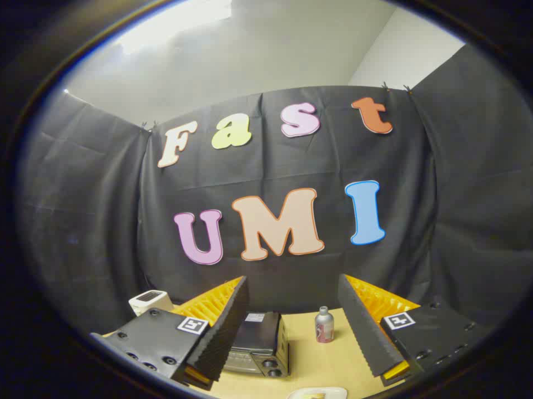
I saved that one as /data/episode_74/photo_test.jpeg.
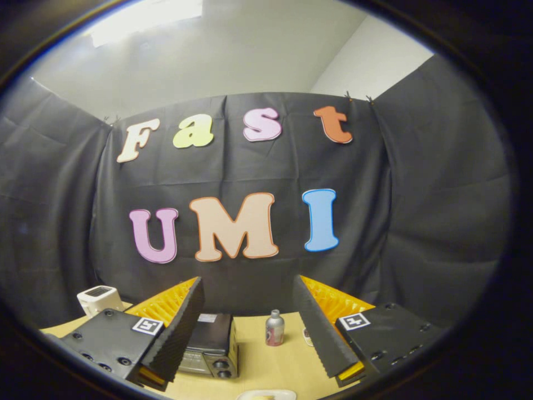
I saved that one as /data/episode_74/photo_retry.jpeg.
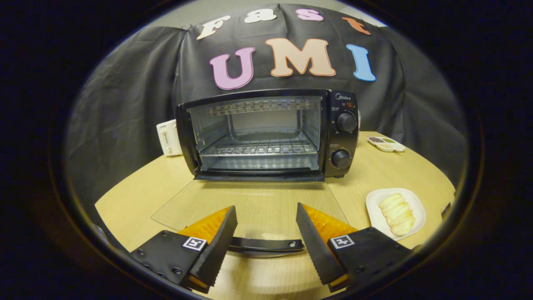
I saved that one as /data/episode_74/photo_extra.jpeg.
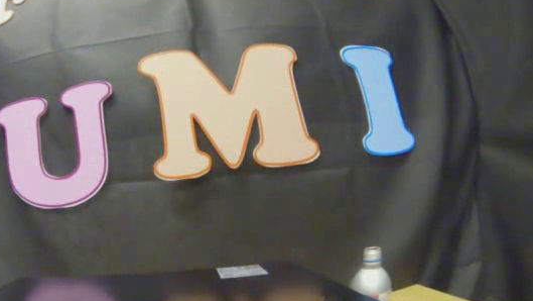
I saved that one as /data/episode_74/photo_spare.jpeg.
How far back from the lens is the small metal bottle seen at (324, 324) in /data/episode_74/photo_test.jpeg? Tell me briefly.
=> Roughly 39.1 cm.
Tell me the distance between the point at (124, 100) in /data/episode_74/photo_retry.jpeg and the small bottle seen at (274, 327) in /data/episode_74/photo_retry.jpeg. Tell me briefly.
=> Just about 279.4 cm.
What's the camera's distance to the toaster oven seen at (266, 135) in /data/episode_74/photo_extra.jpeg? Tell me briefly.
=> Estimated at 45.3 cm.
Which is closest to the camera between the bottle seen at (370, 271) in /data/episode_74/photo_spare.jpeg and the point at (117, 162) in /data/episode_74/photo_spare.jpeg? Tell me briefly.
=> Closer: the bottle seen at (370, 271) in /data/episode_74/photo_spare.jpeg
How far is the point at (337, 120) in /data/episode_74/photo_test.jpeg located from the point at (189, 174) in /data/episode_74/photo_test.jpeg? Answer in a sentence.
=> That's roughly 80.5 cm.
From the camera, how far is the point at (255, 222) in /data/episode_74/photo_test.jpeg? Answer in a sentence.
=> The point at (255, 222) in /data/episode_74/photo_test.jpeg sits about 75.5 cm away.
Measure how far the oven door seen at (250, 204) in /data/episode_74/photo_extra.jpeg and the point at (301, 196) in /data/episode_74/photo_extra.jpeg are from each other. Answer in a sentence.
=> That's roughly 9.4 cm.
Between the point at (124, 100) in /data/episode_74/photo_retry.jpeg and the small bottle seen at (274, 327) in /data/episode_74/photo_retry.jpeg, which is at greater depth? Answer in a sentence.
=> The point at (124, 100) in /data/episode_74/photo_retry.jpeg is deeper.
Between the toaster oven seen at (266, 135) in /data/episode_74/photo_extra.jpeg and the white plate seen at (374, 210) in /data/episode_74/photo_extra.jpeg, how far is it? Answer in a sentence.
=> It's about 39.4 cm.
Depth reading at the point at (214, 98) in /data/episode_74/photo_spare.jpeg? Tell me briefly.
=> Somewhere near 68.3 cm.
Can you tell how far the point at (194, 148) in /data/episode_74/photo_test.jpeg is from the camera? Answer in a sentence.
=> The depth is 92.0 cm.
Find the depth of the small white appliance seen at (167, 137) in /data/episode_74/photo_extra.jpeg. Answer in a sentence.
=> I'd estimate 43.7 cm.
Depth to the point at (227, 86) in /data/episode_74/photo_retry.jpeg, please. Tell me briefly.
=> Somewhere near 173.1 cm.
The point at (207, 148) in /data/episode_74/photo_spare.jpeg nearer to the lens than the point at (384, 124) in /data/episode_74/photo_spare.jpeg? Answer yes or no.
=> yes
